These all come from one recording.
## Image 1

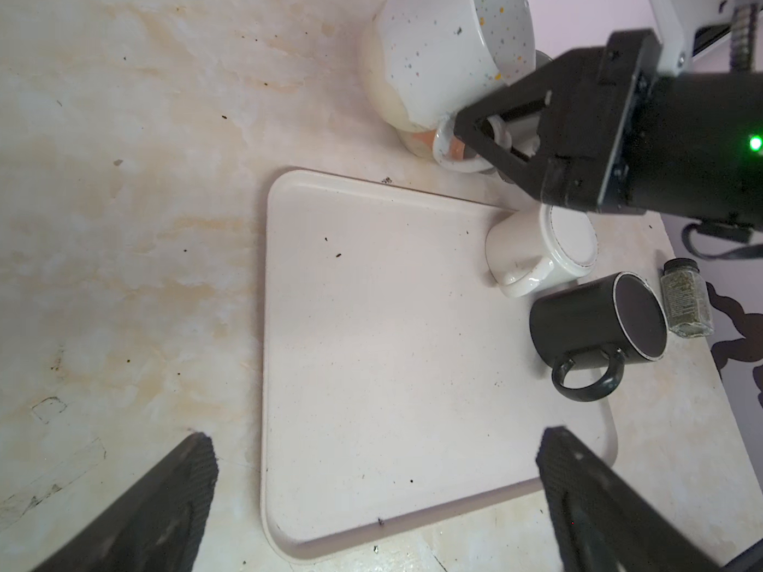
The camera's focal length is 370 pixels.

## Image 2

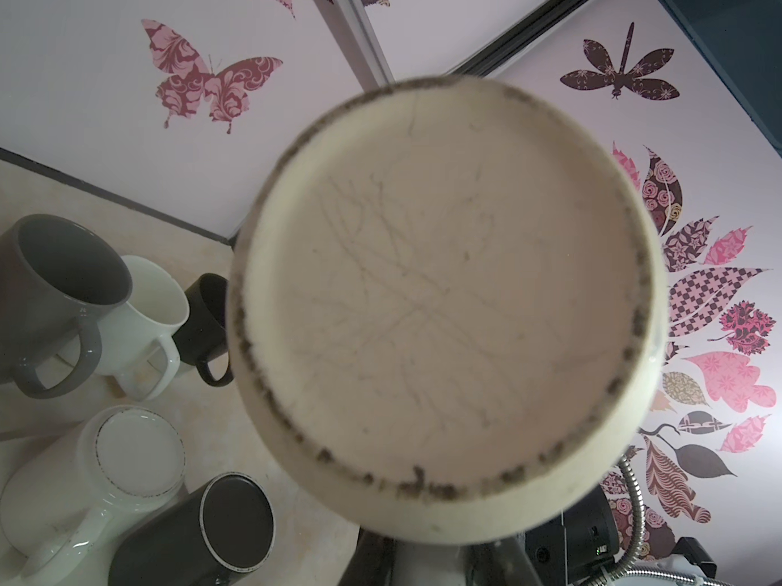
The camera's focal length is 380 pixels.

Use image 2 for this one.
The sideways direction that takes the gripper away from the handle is right.
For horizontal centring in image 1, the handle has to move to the left.
